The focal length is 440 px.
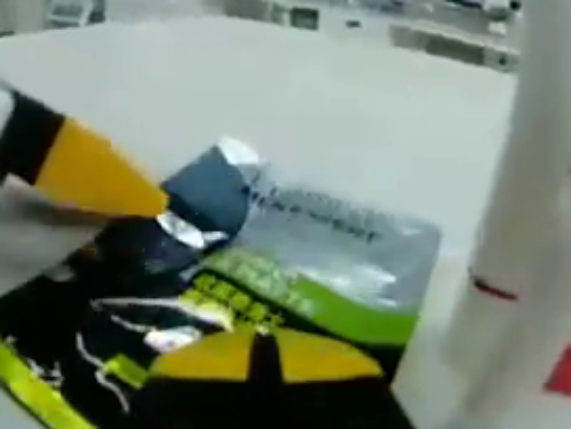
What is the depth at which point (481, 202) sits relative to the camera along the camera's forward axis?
257 millimetres

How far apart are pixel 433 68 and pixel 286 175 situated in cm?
60.0

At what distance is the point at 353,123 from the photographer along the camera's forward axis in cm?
36.4

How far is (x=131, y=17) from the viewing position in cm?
266.7

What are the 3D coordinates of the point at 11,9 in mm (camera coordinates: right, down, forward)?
(-2492, -1769, 3112)

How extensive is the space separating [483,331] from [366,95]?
0.38 m

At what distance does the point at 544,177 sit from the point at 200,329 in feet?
0.34

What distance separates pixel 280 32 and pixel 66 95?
0.62 metres

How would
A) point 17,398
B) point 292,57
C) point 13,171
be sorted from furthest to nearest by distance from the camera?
point 292,57
point 13,171
point 17,398

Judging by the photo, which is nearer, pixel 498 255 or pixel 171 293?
pixel 498 255

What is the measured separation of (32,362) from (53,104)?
26.0 cm

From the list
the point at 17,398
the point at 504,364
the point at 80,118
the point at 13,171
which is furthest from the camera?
the point at 80,118

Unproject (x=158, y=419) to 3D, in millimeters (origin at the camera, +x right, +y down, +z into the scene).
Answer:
(-25, 43, 80)

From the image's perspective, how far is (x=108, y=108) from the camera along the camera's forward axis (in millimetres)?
316

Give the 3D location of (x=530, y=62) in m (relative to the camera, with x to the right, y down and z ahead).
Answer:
(0.063, -0.036, 0.095)

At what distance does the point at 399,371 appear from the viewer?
134 mm

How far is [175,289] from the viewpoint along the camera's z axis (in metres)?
0.14

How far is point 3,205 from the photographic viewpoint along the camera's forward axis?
17.8cm

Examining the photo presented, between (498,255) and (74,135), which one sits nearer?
(498,255)

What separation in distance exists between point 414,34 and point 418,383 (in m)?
2.52

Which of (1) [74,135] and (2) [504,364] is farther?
(1) [74,135]

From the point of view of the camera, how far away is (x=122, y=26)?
2.316 ft

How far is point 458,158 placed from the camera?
32.2cm
